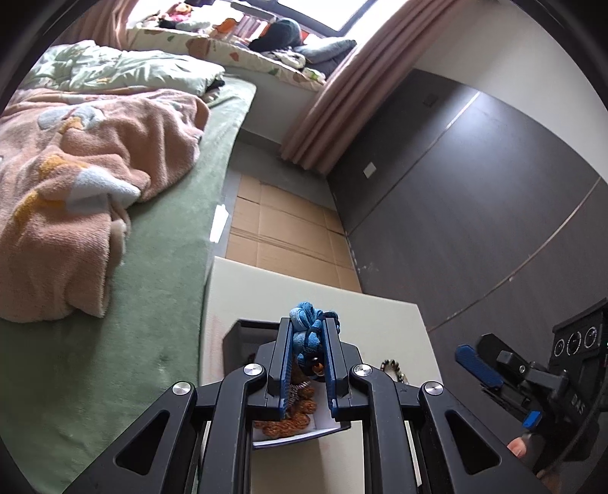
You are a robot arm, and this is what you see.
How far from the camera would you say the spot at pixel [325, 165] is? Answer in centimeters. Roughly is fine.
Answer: 166
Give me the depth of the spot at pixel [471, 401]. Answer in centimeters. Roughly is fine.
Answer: 54
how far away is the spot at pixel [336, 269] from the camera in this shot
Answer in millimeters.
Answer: 1194
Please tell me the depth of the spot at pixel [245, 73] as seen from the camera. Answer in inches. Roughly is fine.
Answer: 44
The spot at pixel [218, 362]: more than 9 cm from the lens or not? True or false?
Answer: true
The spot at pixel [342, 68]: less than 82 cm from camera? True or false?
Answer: false
